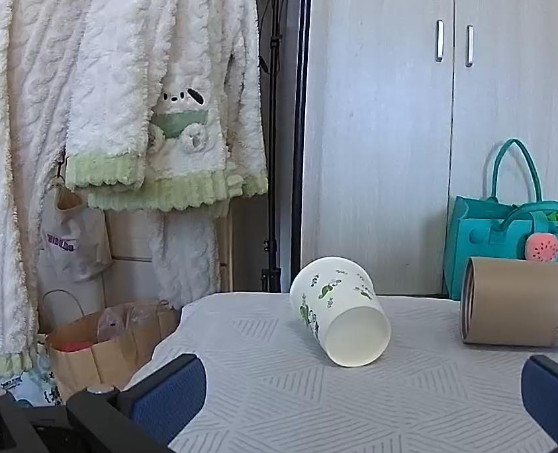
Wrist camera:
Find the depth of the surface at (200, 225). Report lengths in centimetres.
109.7 cm

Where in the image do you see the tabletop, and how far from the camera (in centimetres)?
(352, 430), 26.8 cm

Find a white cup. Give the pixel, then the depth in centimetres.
(341, 311), 34.4 cm

